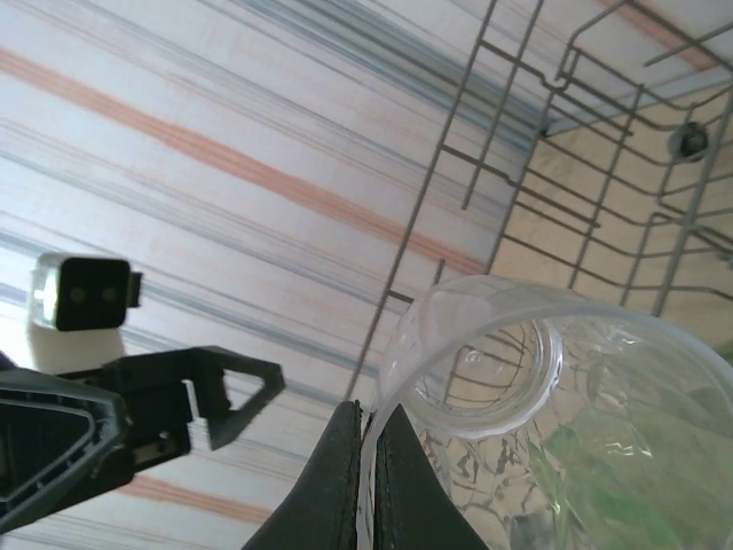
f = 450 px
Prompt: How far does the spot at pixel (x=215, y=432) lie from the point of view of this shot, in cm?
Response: In this image, the depth of the spot at pixel (x=215, y=432) is roughly 26.5 cm.

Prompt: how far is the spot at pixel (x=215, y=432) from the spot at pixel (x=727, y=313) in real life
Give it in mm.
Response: Measured in 3D, the distance from the spot at pixel (x=727, y=313) to the spot at pixel (x=215, y=432) is 375 mm.

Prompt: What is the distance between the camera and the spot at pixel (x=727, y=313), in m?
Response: Looking through the camera, the spot at pixel (x=727, y=313) is about 0.338 m away.

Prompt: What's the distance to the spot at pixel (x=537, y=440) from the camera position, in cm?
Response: The spot at pixel (x=537, y=440) is at a depth of 15.5 cm.

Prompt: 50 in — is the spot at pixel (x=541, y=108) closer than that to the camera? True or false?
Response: true

